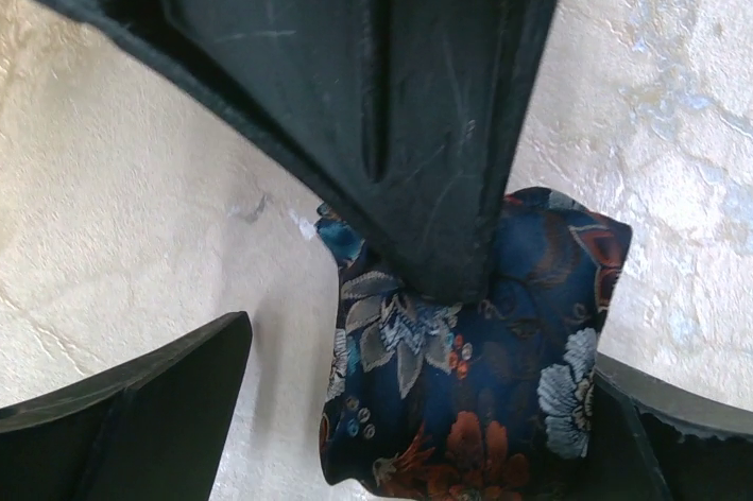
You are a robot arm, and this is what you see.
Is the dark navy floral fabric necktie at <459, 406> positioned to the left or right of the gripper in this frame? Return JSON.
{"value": "right"}
